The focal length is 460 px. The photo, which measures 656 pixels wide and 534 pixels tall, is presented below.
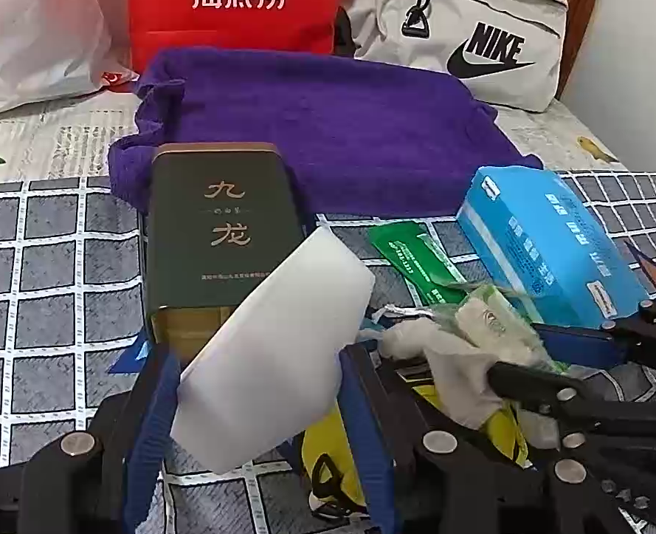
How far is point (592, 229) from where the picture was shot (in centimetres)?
29.2

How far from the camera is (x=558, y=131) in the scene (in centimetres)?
55.2

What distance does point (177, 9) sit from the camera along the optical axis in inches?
15.13

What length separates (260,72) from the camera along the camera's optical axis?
0.43 metres

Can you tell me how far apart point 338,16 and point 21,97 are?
1.185 feet

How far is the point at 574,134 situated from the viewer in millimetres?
565

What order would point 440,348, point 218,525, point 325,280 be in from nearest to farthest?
point 325,280, point 218,525, point 440,348

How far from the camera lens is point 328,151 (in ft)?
1.24

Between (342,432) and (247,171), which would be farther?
(247,171)

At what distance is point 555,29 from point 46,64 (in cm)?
63.5

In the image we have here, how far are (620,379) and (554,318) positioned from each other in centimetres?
9.3

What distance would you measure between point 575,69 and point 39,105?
34.04 inches

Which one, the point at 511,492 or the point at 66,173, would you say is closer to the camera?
the point at 511,492

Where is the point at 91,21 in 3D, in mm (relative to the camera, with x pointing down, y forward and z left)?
(-235, 343, 218)

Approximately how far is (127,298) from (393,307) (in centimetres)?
16.0

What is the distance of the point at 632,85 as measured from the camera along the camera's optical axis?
0.61 m

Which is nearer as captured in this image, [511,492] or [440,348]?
[511,492]

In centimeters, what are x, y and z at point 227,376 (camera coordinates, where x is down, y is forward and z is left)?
(2.8, 11.1, 2.5)

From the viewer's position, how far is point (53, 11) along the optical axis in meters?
0.28

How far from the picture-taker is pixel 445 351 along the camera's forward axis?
21.3cm

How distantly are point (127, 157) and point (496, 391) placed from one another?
0.24 metres

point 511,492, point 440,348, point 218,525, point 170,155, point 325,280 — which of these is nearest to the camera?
point 511,492

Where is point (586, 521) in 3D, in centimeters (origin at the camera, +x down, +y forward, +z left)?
(4.3, 5.9, -4.5)
